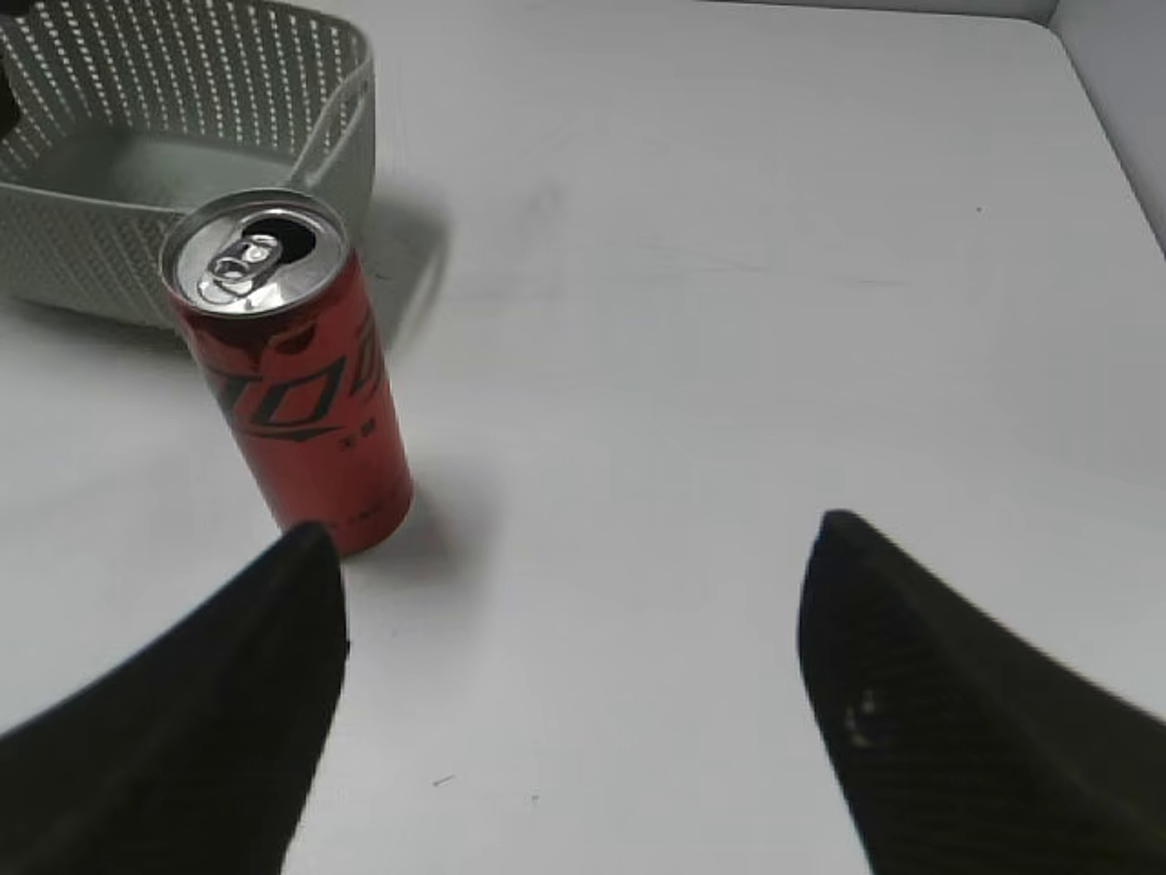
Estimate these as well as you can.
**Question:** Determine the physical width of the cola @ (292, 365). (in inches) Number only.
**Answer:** 2.1

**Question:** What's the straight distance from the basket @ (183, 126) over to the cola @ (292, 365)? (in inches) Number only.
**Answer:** 11.9

